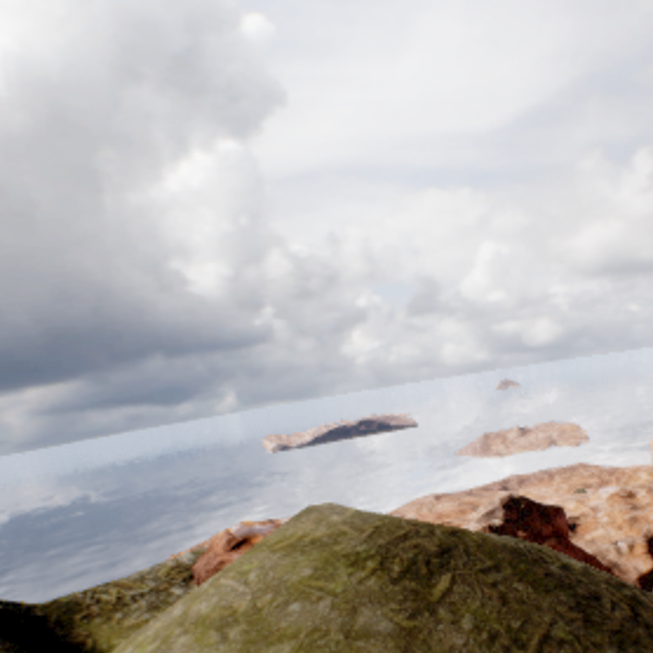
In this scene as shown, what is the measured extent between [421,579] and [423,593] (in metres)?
0.52

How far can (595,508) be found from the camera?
196 ft

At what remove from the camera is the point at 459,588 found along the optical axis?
17.7 metres

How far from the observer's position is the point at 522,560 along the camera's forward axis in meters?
19.7

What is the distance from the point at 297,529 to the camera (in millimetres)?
21254

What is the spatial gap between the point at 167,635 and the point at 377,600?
19.1 ft

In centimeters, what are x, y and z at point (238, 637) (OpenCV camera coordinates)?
(-212, 758, 1734)

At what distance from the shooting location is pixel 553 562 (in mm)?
20904

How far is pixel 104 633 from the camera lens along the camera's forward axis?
115 feet

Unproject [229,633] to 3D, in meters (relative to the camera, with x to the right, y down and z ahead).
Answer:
(-2.37, 7.58, 17.66)

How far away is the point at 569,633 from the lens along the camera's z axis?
16.7 m

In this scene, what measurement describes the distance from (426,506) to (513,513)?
28.8 metres

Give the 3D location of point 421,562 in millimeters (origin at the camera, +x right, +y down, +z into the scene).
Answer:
(2439, 6246, 18518)

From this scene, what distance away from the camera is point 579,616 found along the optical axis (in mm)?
17410

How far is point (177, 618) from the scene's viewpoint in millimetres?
20096
